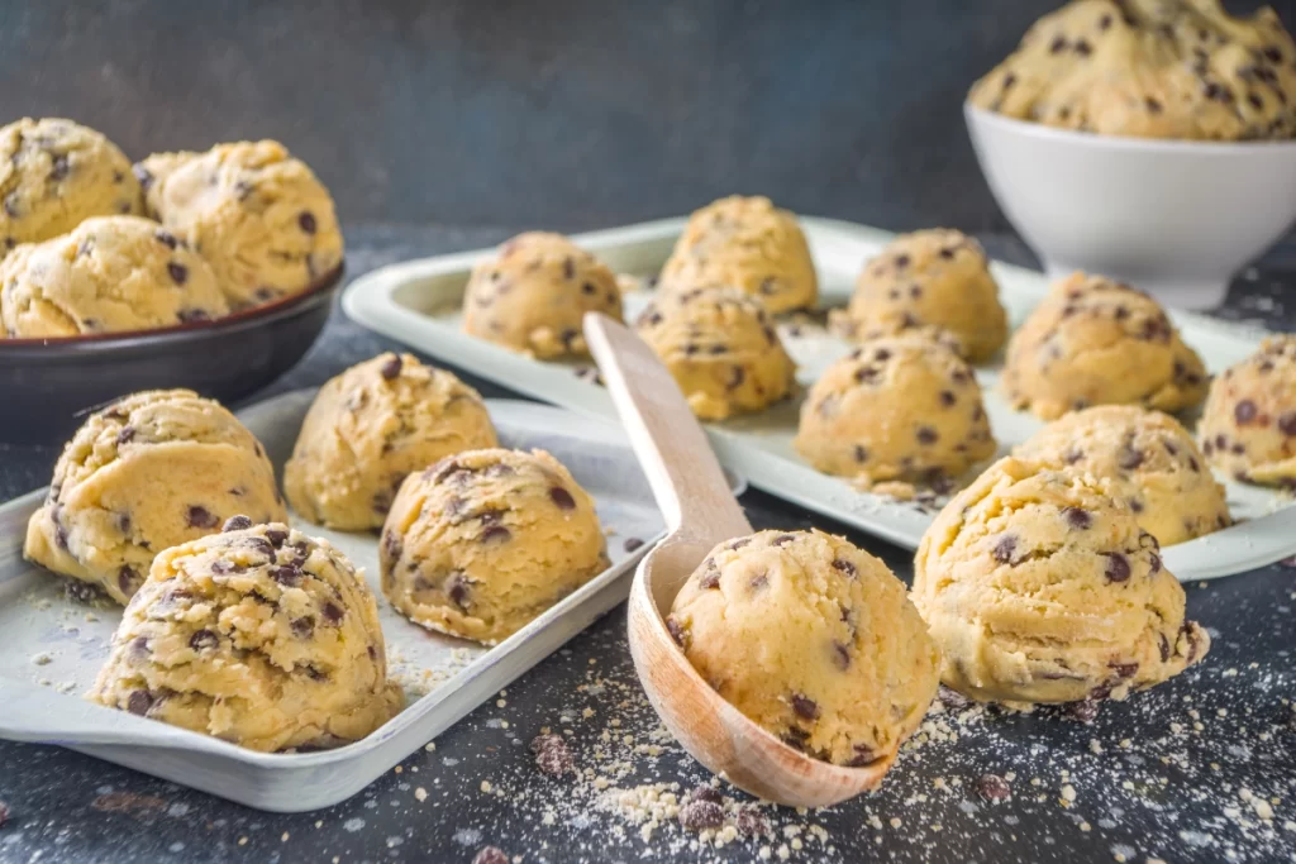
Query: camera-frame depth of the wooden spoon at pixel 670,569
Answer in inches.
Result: Maybe 13.9 in.
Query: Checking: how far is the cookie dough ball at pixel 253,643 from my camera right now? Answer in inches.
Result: Roughly 13.0 in.
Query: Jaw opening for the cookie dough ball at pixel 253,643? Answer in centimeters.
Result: It's about 4.6 cm across.
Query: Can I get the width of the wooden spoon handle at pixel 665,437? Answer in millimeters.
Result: 14 mm or so.
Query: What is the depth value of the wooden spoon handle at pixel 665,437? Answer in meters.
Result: That's 0.398 m.
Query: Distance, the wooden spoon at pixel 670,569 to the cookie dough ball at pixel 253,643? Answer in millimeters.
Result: It's about 76 mm.
